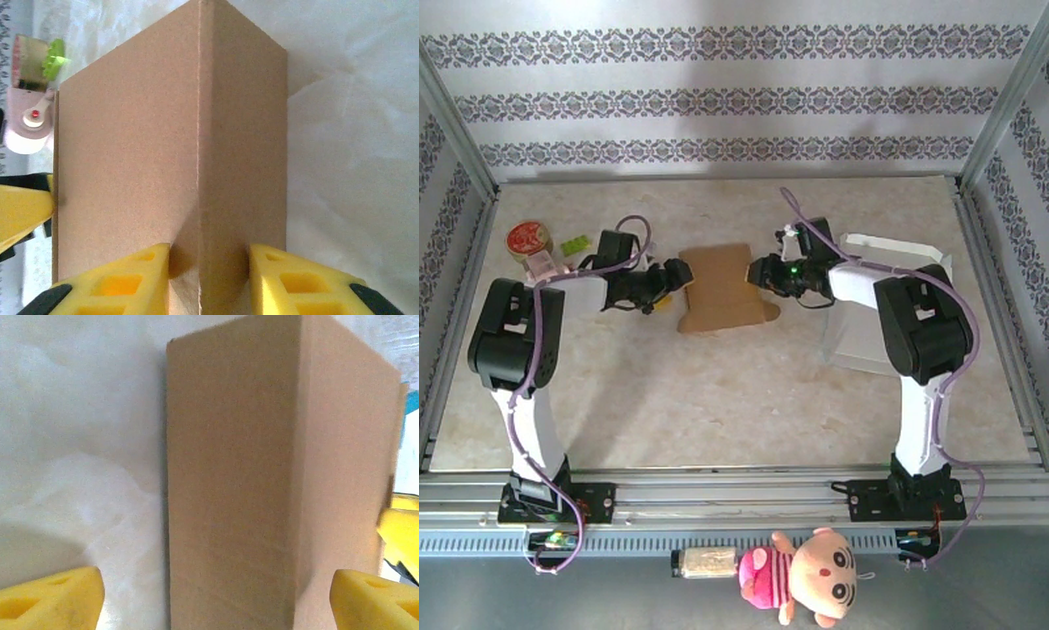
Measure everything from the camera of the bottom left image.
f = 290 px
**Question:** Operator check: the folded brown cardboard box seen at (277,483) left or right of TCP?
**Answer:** That's right.

